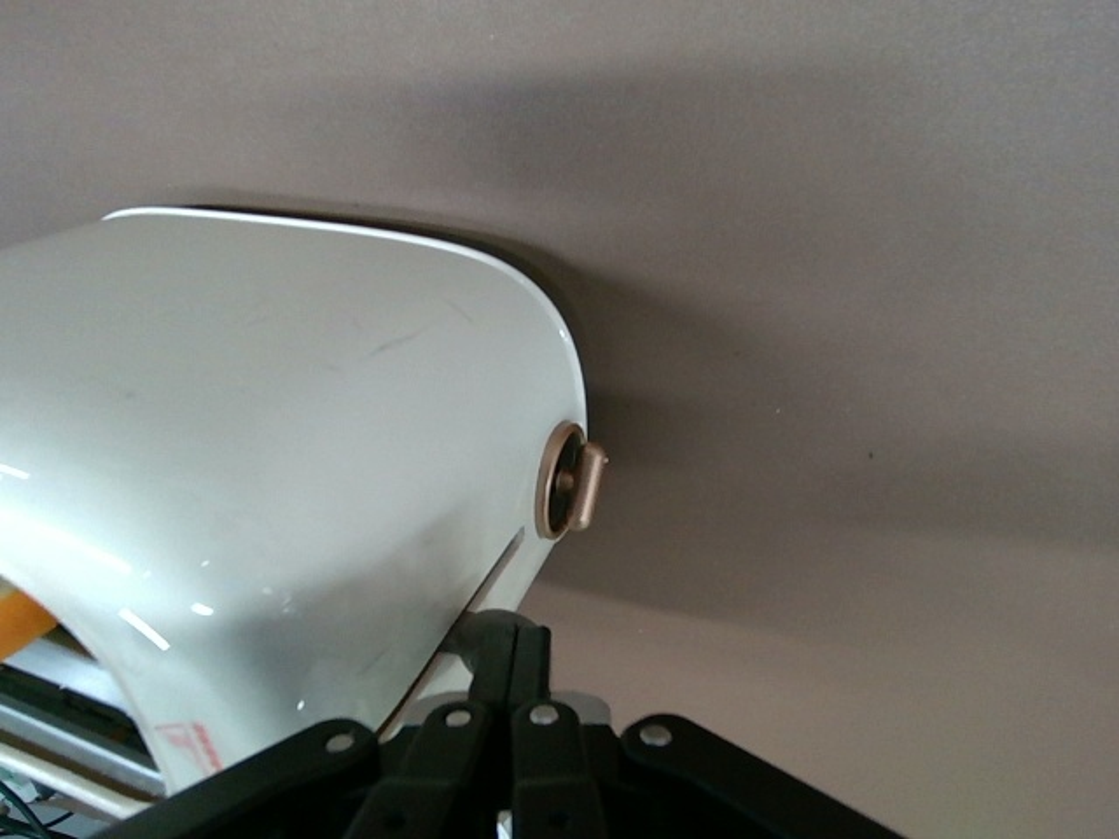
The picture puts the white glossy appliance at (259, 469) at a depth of 0.13 m.
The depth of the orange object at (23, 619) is 0.14 m.
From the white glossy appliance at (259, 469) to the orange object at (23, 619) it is 0.07 m.
